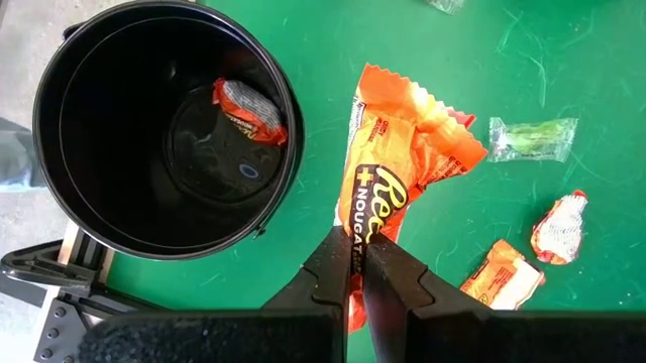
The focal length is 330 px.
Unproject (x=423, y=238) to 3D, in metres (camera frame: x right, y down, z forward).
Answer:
(0.089, 0.049, 0.298)

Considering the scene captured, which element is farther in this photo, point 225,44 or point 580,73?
point 580,73

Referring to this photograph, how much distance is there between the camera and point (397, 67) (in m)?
0.290

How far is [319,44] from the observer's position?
0.290 meters

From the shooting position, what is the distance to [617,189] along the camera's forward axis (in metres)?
0.292

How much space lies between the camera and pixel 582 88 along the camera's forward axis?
0.288 meters

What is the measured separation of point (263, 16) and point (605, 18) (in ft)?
0.985

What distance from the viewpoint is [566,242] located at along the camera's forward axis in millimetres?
273

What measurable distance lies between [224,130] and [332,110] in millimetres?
97

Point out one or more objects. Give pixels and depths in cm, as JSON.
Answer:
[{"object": "orange-wrapped candy", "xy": [389, 172], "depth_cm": 10.0}]

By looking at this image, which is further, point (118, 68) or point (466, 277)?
point (466, 277)

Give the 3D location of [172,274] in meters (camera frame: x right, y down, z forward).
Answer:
(-0.145, 0.085, 0.306)

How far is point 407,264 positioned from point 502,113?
10.53 inches

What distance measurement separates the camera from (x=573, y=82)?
0.288 m

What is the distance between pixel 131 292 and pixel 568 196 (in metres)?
0.402

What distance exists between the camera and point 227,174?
293mm

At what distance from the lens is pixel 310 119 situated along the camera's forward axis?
29.5 centimetres

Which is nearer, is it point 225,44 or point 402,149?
point 402,149
